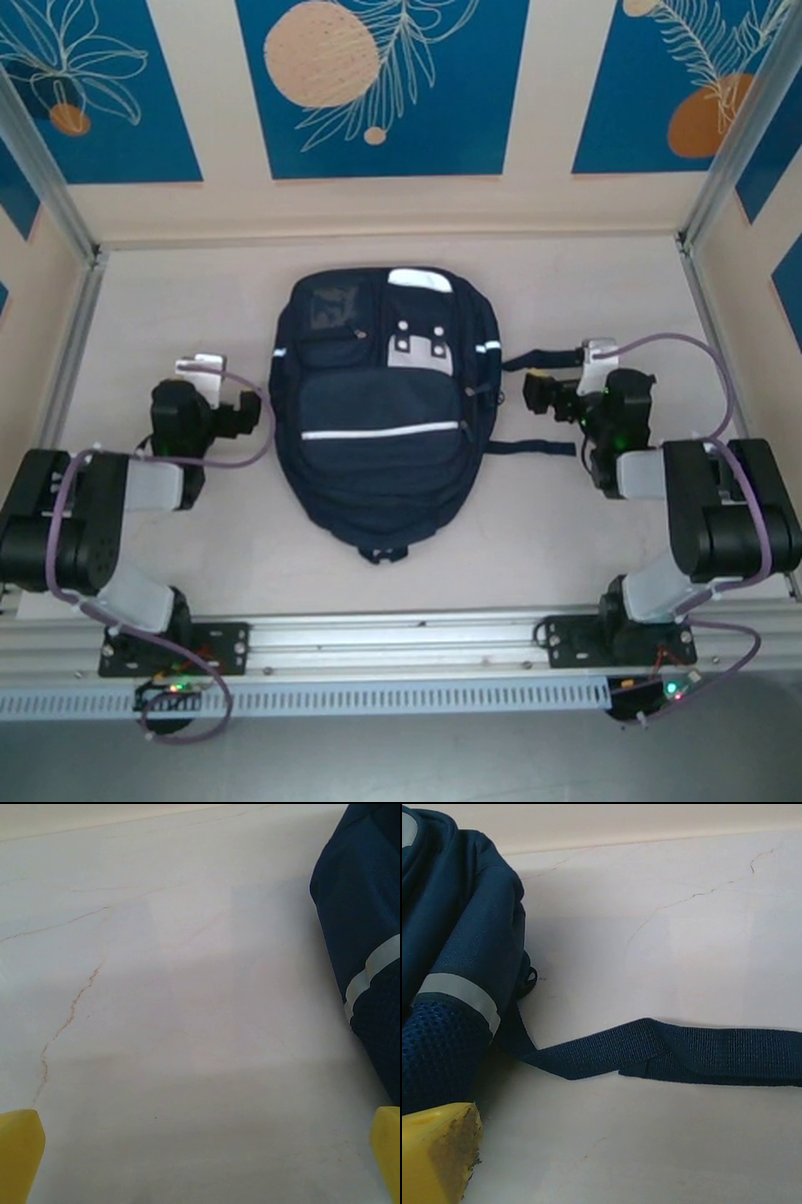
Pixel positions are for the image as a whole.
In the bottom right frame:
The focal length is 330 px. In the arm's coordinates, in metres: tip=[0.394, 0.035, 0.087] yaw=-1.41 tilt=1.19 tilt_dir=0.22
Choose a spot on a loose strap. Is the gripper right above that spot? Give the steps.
Loose strap: at (705, 1055)
Where the gripper would land: (664, 1184)
Offset right in the image ≈ 0.026 m
Offset up in the image ≈ 0.058 m
Image right, in the arm's axes = (cos(yaw), sin(yaw)) = (cos(-1.41), sin(-1.41)) = (0.160, -0.987)
Image up, in the arm's axes = (-sin(yaw), cos(yaw)) = (0.987, 0.160)
Move = offset right · image right + offset up · image up = 0.026 · (0.160, -0.987) + 0.058 · (0.987, 0.160) = (0.061, -0.016) m
Goal = tip + move = (0.394, 0.035) + (0.061, -0.016) = (0.455, 0.019) m
Distance to move = √(0.061² + (-0.016)²) = 0.063 m
Lined up (within 0.02 m)? 0.063 ≥ 0.02, so no
